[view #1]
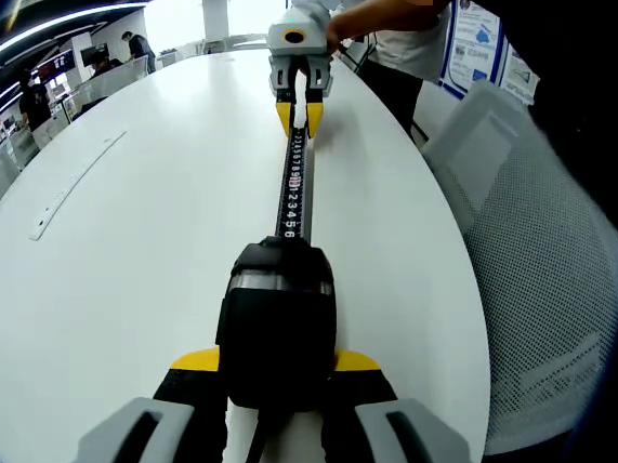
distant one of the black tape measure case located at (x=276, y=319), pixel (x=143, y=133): Pixel (x=143, y=133).
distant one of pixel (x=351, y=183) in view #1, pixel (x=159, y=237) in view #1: Pixel (x=351, y=183) in view #1.
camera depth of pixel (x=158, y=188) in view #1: 8.8 in.
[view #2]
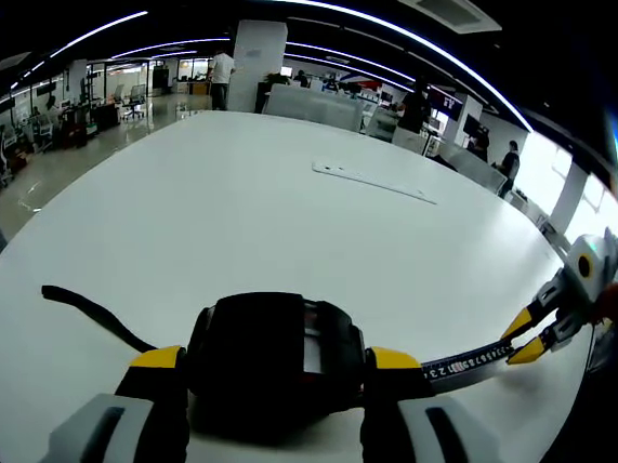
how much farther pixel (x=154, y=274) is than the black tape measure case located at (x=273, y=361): 3.9 in.
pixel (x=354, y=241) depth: 10.8 in.
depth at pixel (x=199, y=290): 6.6 in.
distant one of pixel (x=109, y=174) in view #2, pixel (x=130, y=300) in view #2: Pixel (x=109, y=174) in view #2.
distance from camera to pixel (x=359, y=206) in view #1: 9.3 in.
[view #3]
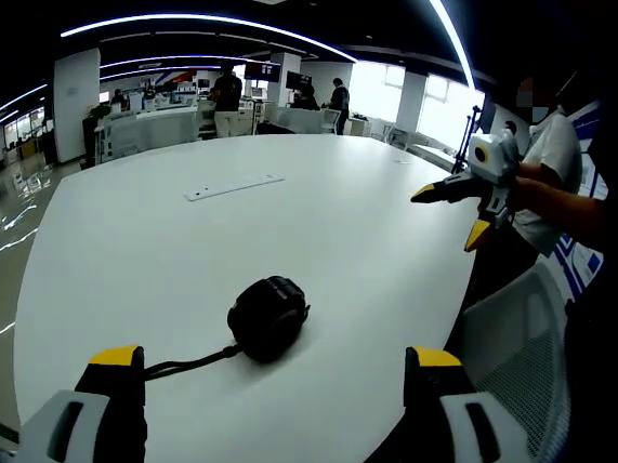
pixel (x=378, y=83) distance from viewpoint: 188.0 in.
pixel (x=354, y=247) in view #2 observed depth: 10.4 in.
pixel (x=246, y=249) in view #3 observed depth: 15.1 in.
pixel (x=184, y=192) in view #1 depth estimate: 8.8 in.
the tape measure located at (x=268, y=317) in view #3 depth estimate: 8.0 in.
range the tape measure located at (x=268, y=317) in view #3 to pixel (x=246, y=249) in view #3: 7.9 in.
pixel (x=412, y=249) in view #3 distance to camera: 19.1 in.
